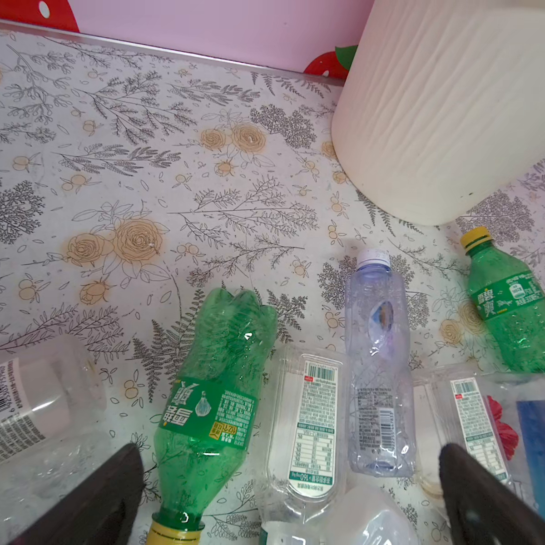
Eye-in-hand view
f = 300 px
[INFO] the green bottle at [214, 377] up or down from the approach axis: down
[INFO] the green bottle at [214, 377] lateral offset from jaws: 49 mm to the left
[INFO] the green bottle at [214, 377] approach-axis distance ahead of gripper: 91 mm
